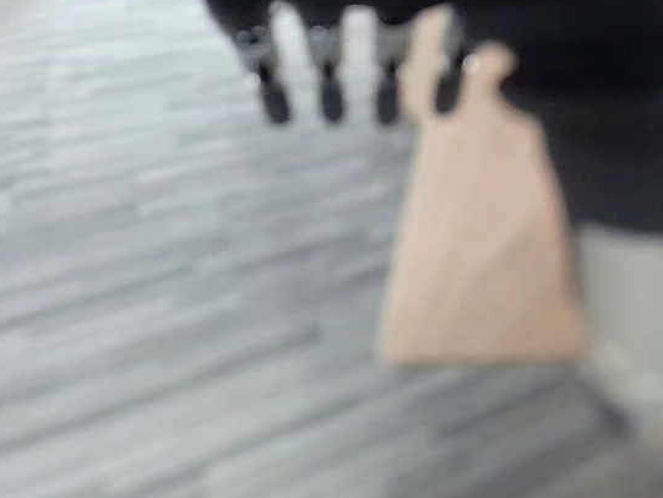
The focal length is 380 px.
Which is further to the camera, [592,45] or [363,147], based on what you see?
[363,147]

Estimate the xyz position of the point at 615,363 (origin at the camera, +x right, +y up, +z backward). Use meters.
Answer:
(0.122, -0.049, -0.156)

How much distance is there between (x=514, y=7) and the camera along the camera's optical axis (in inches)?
2.57

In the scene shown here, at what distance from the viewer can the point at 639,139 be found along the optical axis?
7.0 cm

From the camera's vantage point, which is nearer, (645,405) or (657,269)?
(657,269)

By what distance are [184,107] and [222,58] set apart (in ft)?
0.738

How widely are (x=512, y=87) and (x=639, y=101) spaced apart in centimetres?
2.3

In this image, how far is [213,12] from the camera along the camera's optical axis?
0.307 feet

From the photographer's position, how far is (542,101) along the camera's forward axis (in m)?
0.076

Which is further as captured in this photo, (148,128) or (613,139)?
(148,128)

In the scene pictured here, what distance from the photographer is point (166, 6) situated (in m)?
1.210

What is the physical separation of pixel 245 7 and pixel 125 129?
893 millimetres

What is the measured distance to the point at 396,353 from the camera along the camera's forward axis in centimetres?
55.4

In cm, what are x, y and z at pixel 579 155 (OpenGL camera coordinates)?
(5.4, 2.1, -8.1)

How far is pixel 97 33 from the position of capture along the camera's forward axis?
1094 mm

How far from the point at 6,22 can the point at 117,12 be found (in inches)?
11.24

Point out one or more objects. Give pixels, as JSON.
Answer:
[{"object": "pale wooden panel", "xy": [483, 245]}]

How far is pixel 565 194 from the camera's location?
0.310 ft
